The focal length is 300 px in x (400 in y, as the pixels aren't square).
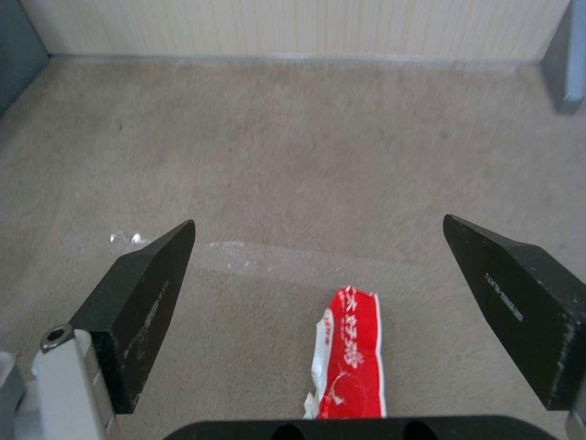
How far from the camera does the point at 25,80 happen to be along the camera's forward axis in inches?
27.76

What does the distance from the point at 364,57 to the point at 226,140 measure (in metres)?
0.35

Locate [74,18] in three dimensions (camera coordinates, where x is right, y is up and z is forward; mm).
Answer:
(-519, 361, 693)

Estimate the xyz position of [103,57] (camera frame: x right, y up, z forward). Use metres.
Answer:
(-0.484, 0.312, 0.744)

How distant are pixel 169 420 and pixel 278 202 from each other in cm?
28.2

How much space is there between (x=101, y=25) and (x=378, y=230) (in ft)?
2.40

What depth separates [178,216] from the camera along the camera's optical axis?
0.50m

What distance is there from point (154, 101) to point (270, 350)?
19.70 inches

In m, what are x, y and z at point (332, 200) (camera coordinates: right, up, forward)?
(0.065, 0.028, 0.504)

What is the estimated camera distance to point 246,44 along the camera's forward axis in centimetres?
69.3

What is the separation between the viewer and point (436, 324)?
0.40 meters

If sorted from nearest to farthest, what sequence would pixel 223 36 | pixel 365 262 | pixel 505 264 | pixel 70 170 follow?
pixel 505 264 → pixel 365 262 → pixel 70 170 → pixel 223 36

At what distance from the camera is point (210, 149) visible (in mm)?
575

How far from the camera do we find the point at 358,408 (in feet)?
1.07

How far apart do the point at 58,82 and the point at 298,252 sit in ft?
2.25

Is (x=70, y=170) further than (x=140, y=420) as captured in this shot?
Yes

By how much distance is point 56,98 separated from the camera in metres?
0.68

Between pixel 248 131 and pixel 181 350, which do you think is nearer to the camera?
pixel 181 350

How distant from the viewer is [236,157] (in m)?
0.56

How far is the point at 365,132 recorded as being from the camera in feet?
1.88

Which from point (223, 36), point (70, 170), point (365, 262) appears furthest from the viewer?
point (223, 36)

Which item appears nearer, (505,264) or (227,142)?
(505,264)

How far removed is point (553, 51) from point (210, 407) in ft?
2.70
